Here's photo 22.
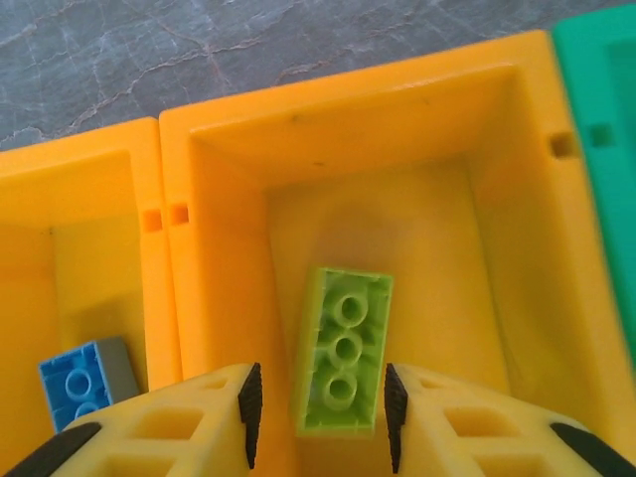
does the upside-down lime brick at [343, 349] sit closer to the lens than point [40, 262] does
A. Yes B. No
A. Yes
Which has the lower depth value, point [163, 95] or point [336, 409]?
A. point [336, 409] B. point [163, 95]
A. point [336, 409]
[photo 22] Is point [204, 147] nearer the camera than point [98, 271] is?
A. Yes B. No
A. Yes
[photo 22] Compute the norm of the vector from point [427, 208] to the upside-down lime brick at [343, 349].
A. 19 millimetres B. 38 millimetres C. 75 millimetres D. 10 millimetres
C. 75 millimetres
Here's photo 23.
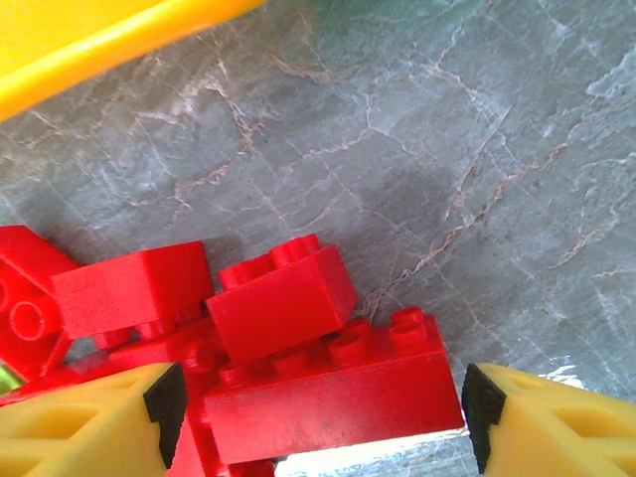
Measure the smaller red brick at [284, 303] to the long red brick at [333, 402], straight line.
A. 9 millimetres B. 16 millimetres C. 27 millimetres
C. 27 millimetres
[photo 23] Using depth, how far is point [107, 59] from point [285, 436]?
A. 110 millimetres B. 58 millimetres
A. 110 millimetres
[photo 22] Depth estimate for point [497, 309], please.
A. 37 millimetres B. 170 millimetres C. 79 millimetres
B. 170 millimetres
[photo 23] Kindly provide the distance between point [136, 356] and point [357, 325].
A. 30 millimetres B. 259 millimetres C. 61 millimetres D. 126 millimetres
C. 61 millimetres
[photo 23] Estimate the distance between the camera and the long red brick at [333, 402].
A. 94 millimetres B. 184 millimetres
A. 94 millimetres
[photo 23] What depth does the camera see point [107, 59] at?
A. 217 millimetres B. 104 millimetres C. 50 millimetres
B. 104 millimetres
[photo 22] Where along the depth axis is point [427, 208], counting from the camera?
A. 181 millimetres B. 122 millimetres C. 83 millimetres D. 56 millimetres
A. 181 millimetres
